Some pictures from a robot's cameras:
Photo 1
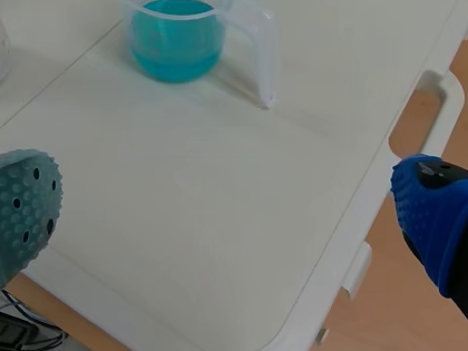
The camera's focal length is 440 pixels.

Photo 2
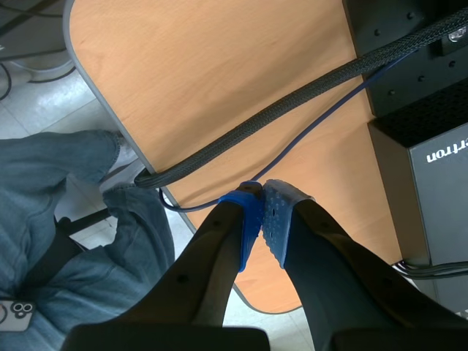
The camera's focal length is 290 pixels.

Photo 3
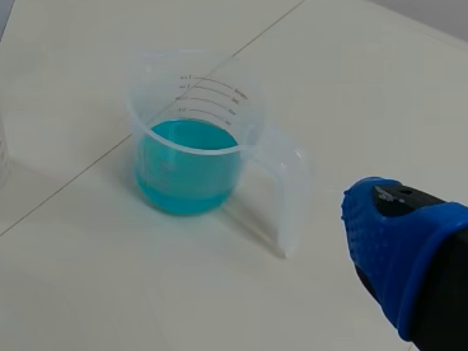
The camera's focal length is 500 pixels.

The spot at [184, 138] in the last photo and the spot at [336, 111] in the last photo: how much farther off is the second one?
0.081 metres
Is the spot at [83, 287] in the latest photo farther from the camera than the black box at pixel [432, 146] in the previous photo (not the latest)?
Yep
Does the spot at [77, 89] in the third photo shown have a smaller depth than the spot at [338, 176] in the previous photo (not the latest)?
Nope
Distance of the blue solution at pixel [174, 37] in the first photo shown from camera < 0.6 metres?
Yep
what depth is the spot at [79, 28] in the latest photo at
0.482 metres
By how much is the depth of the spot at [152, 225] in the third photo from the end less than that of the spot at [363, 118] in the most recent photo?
0.137 metres
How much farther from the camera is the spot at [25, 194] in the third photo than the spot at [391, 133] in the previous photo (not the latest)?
0.086 metres
